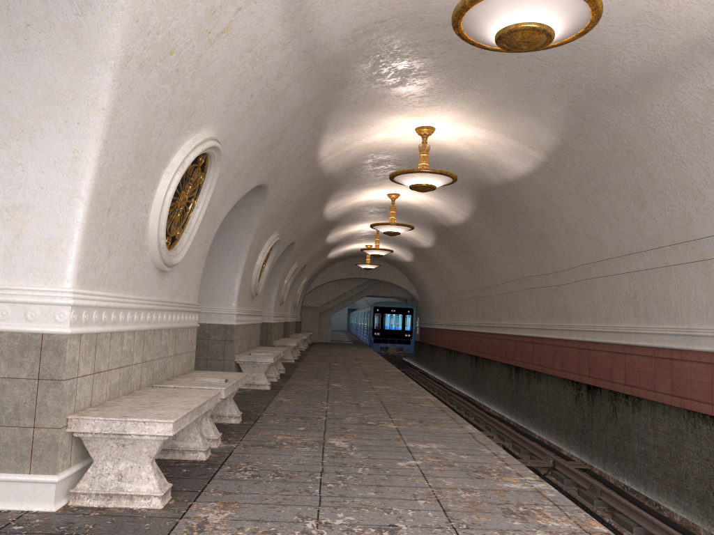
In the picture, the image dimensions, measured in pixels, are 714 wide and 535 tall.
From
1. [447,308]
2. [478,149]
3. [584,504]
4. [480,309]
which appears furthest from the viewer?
[447,308]

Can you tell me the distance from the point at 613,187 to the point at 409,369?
1978 cm

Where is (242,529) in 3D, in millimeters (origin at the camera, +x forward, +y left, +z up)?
(3264, 605, -1382)

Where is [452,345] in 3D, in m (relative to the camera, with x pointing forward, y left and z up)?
(21.07, -3.24, -2.65)

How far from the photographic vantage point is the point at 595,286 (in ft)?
31.3

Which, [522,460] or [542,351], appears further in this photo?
[542,351]

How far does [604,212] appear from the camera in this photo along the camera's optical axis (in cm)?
844

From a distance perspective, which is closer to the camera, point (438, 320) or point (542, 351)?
point (542, 351)

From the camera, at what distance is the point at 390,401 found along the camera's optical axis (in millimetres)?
8799

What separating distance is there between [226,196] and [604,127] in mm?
4325

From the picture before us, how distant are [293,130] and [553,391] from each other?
7370 millimetres

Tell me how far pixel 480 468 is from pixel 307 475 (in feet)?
4.67

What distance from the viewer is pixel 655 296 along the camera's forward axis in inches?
308

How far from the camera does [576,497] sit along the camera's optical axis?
26.4 ft

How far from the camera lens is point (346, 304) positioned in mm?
30565

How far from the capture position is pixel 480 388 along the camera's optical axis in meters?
17.3

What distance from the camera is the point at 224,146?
5709 millimetres

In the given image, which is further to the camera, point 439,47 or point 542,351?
point 542,351

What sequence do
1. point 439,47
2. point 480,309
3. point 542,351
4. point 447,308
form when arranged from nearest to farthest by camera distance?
1. point 439,47
2. point 542,351
3. point 480,309
4. point 447,308

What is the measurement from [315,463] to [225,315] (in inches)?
198

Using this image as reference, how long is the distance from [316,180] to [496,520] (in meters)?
7.52

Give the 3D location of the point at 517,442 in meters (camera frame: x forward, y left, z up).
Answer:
(11.16, -2.90, -3.15)

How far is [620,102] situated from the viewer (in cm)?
644
